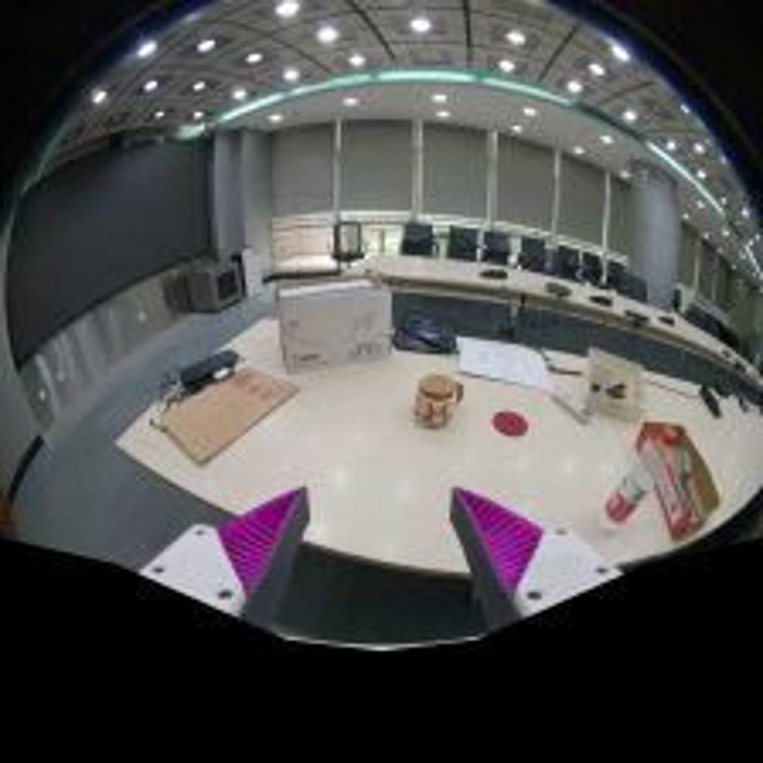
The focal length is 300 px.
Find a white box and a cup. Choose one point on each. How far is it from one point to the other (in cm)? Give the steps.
White box: pixel (335, 321), depth ≈ 79.0 cm
Cup: pixel (437, 400), depth ≈ 60.5 cm
Gap in the image plane ≈ 31.3 cm
Depth gap = 79.0 − 60.5 = 18.5 cm
Total distance = √(gap in the image plane² + depth gap²) = √(31.3² + 18.5²) = 36.4 cm
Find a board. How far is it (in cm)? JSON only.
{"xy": [226, 413], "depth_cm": 66.0}
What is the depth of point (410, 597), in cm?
98.9
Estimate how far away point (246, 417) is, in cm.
65.5
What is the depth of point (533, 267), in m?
4.48
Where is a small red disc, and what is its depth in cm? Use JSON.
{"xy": [512, 424], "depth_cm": 65.6}
